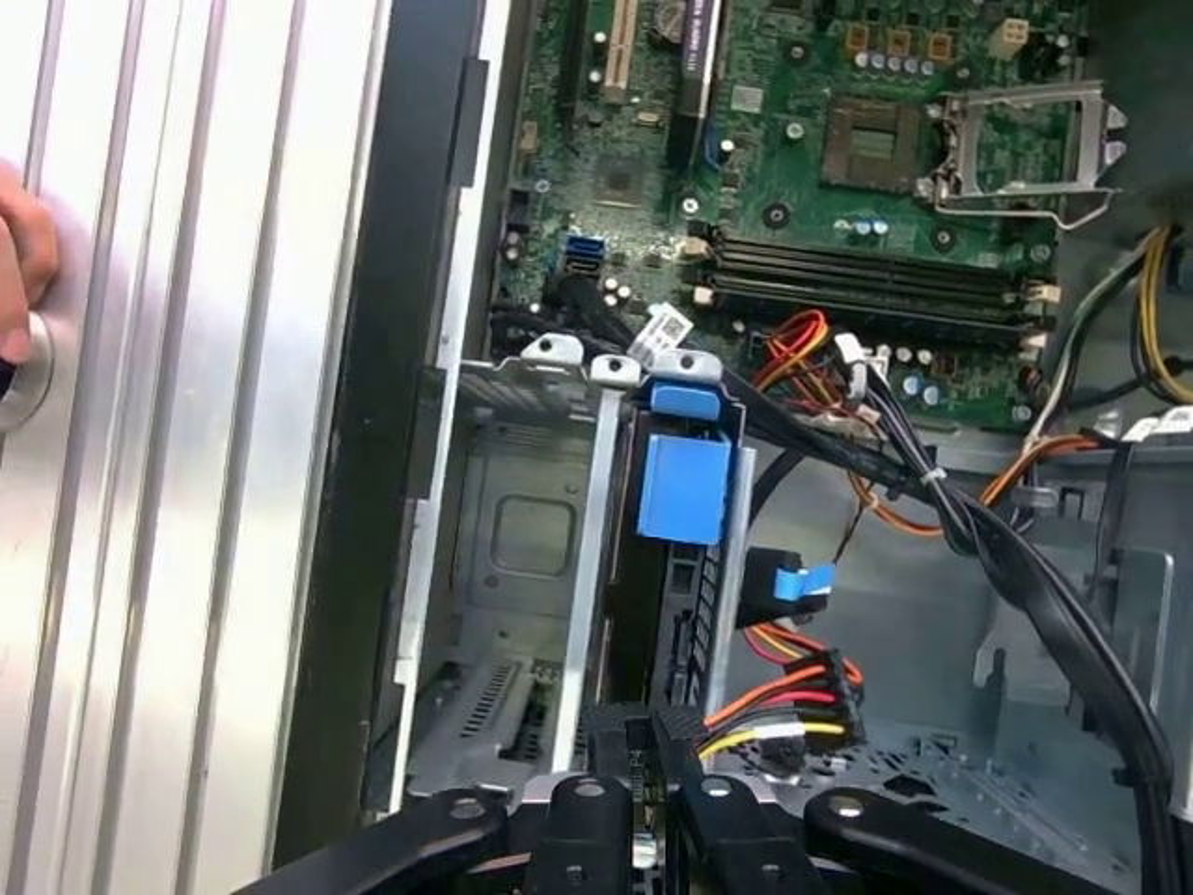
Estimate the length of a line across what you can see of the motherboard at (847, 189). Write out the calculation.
Physical size ≈ 24.0 cm
Edge pixels: (517, 143), (1065, 220)
Size in the image = √((1065 - 517)² + (220 - 143)²) = 553 px
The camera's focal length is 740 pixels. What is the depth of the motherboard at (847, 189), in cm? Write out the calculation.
Distance = focal length × physical size / size in the image = 740 × 24.0 / 553 = 32.1 cm
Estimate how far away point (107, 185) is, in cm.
35.4
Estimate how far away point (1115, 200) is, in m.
0.300
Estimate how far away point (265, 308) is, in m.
0.352
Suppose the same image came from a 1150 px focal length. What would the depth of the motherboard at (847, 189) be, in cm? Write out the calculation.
Distance = focal length × physical size / size in the image = 1150 × 24.0 / 553 = 49.9 cm
